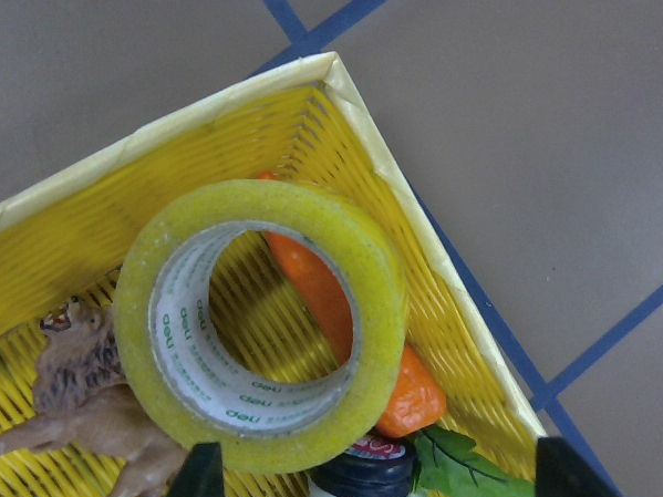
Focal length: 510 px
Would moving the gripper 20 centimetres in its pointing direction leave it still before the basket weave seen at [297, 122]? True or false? False.
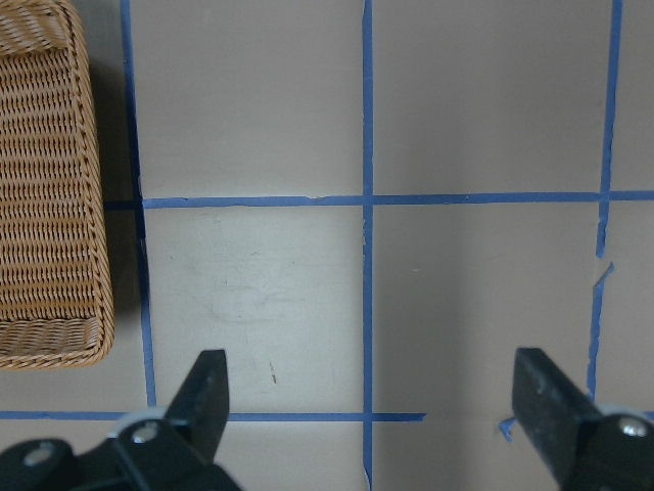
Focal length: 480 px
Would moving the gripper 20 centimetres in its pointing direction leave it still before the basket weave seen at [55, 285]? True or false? True.
